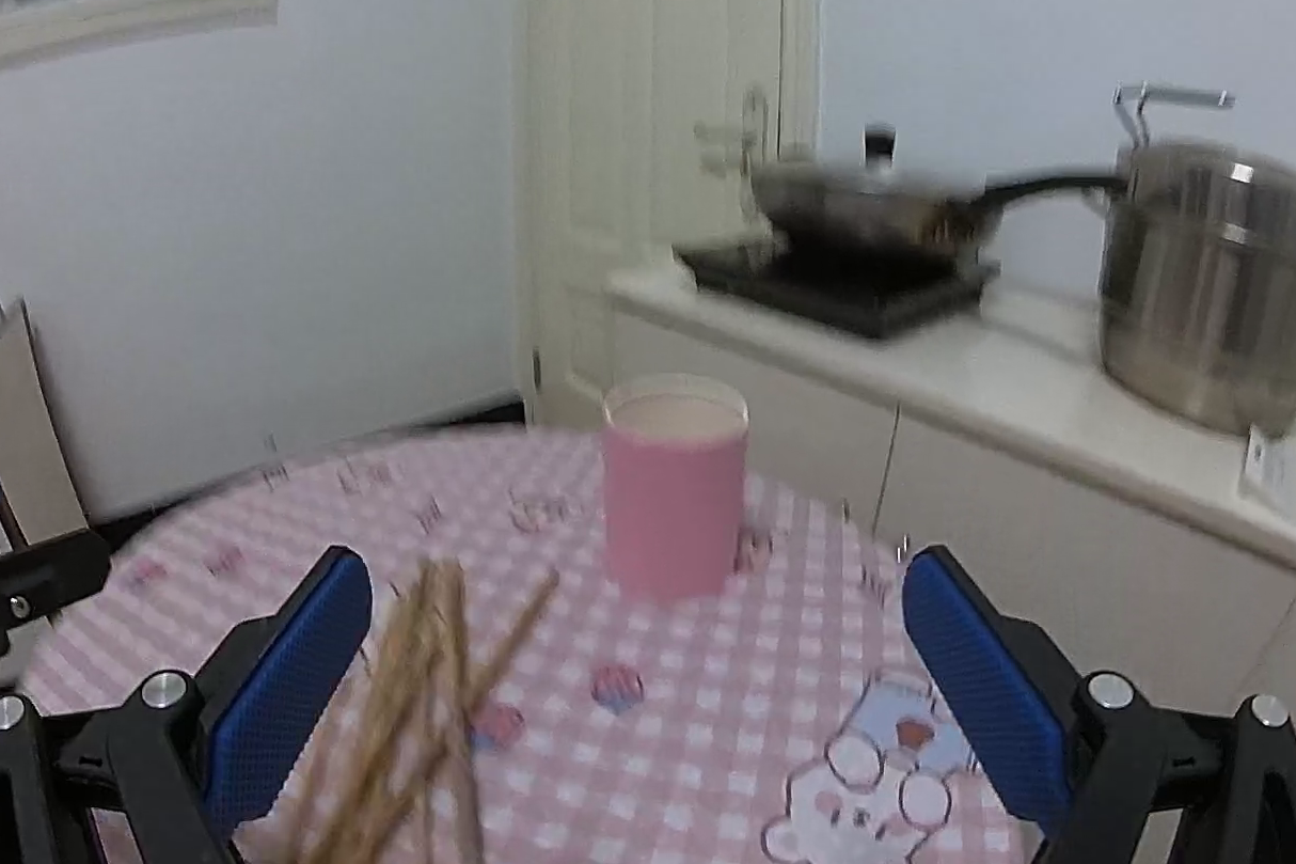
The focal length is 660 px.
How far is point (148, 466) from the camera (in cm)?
135.2
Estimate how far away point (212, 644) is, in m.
0.301
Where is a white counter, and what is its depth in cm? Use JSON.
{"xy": [1012, 365], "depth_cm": 54.5}
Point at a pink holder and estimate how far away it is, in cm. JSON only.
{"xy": [676, 499], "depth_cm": 33.9}
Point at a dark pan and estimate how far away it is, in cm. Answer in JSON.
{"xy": [863, 205], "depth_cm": 62.3}
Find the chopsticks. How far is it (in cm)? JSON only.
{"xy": [404, 750], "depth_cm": 25.9}
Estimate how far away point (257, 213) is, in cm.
138.7
